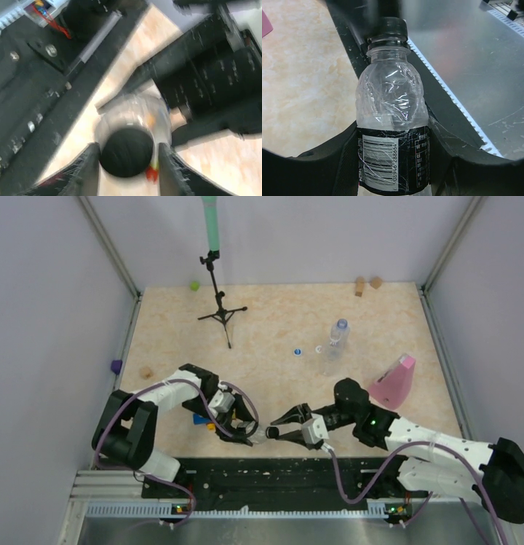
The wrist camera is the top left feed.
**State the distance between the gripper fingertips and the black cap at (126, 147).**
1.2 centimetres.

